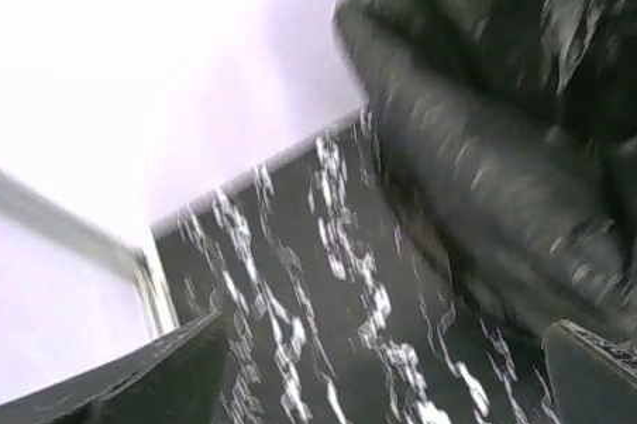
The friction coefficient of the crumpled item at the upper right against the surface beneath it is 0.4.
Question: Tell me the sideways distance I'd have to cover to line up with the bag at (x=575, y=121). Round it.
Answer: 16 cm to the right

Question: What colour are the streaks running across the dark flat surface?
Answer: The streaks are white.

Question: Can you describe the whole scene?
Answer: A dark surface with pale, vein-like streaks meets bright, whitish walls on the left. A bulky, wrinkled black item with a slight sheen fills the upper right, and the dark tips of what look like gripper fingers poke in at the lower edges. The picture is somewhat blurry.

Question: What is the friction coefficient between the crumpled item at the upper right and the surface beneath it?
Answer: Its friction coefficient against that surface is 0.4.

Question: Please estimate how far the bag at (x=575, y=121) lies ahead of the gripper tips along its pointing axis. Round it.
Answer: around 33 cm

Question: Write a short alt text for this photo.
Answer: A crumpled, shiny black object rests on a dark surface with white streaks, beside pale walls.

